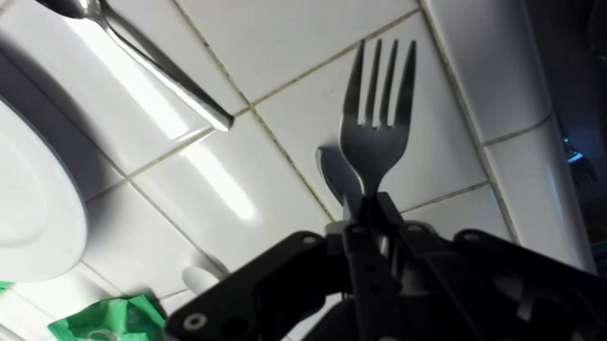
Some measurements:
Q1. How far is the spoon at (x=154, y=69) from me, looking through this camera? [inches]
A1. 7.6

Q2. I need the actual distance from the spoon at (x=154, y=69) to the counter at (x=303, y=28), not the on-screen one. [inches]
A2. 3.4

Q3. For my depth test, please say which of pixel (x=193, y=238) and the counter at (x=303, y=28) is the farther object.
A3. pixel (x=193, y=238)

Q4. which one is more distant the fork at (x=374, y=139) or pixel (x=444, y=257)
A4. fork at (x=374, y=139)

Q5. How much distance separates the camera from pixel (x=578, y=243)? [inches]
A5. 9.0

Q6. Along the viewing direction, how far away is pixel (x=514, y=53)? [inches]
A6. 6.7

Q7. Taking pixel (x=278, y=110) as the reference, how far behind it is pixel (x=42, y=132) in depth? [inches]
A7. 1.2

